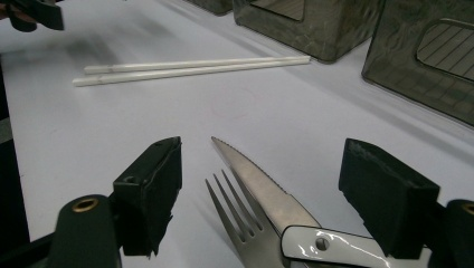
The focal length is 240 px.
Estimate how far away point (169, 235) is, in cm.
14.1
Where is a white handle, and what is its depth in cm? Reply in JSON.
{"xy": [310, 242], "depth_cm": 11.7}
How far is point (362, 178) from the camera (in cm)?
8.6
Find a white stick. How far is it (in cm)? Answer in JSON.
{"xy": [135, 76], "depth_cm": 25.3}
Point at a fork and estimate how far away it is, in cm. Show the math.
Location: (254, 237)
Edge pixels: (227, 232), (264, 214)
Size in pixels = sqrt((264 - 227)^2 + (232 - 214)^2) = 41 px
Actual size: about 2.3 cm
Distance from the camera = focal length * actual size / size in pixels = 240 * 2.3 / 41 = 13.5 cm
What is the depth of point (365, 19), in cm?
22.3
